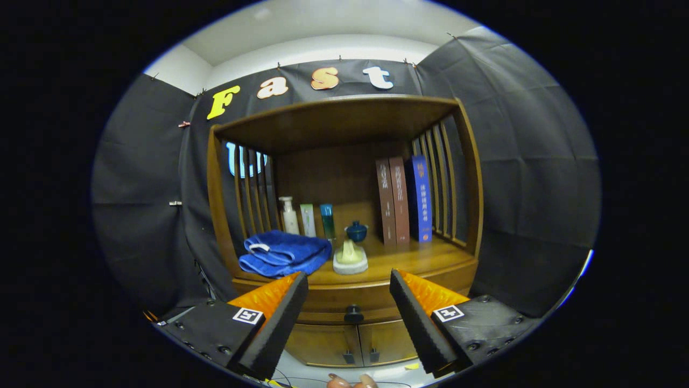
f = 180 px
Q: The dark round knob at pixel <353, 312> further away than the top shelf at pixel <333, 116>?
A: no
Q: Is the folded blue towel at pixel <285, 253> or is the countertop stand bottles at pixel <307, 218> the farther one from the camera?
A: the countertop stand bottles
Q: The white dish at pixel <350, 269> vs the point at <290, 279>: how much deeper into the scene is the first?
A: 20.7 cm
Q: Looking at this photo, what's the depth of the small dark blue pot at pixel <356, 230>?
A: 52.1 cm
